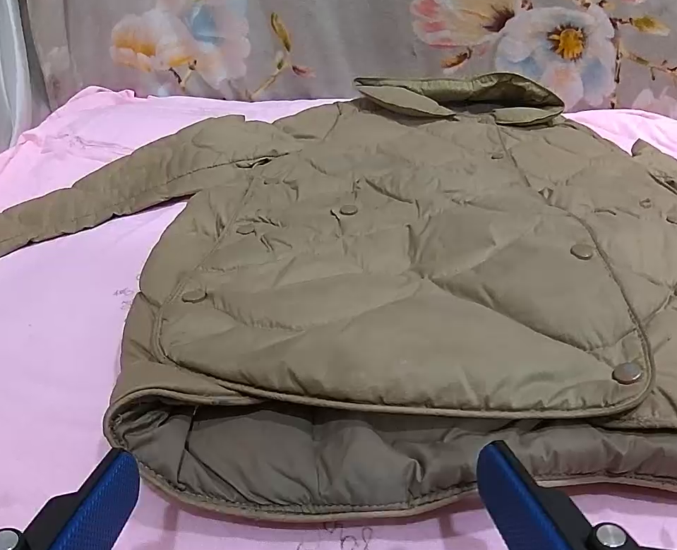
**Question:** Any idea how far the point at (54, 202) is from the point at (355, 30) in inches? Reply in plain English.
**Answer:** My estimate is 20.3 inches.

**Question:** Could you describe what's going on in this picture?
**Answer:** An olive quilted jacket is spread out on a pink sheet, with one sleeve stretched out to the left. Behind it hangs a greyish fabric printed with large flowers. Two blue-padded gripper fingers reach in from the bottom of the view.

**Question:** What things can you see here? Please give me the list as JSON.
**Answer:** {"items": ["olive quilted jacket", "pink sheet", "floral backdrop", "blue and black gripper fingers"]}

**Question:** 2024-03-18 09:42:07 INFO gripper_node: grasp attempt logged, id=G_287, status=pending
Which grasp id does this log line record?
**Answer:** The log line records the grasp id G_287.

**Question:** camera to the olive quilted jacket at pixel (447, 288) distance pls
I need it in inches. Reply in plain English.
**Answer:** The olive quilted jacket at pixel (447, 288) sits about 8.4 inches away.

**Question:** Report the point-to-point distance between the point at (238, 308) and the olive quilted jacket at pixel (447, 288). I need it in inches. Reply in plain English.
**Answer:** Roughly 4.1 inches in a straight line.

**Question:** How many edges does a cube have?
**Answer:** Twelve edges

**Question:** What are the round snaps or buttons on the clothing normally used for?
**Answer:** They are normally used to fasten the garment closed.

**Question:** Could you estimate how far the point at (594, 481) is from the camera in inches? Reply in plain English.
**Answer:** About 5.1 inches.

